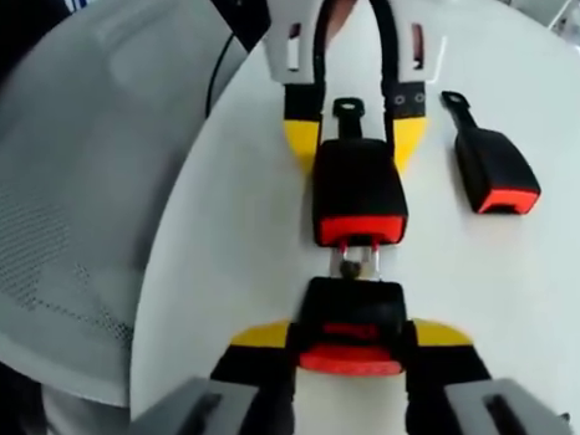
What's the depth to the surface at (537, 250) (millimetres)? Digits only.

118

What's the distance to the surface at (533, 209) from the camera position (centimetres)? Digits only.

13.4

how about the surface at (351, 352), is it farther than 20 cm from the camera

no

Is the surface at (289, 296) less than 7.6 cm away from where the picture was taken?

no

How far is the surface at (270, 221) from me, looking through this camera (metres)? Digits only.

0.167

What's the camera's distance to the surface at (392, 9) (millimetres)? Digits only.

88

